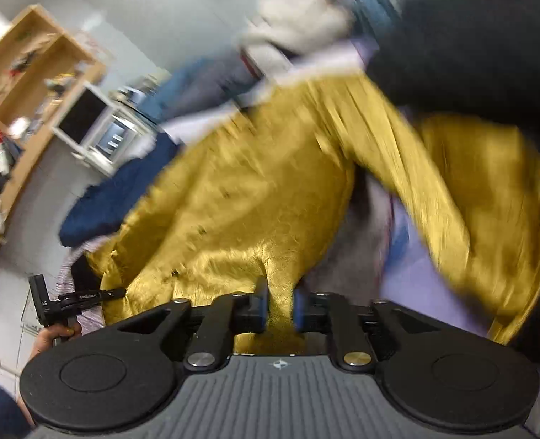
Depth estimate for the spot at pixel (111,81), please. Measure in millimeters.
1959 mm
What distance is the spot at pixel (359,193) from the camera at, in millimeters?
285 mm
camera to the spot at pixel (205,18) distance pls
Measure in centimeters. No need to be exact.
151 cm
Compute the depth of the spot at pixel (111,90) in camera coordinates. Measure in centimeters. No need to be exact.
198 cm
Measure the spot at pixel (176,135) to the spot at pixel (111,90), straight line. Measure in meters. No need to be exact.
1.84 m
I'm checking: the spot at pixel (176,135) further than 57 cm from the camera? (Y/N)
Y
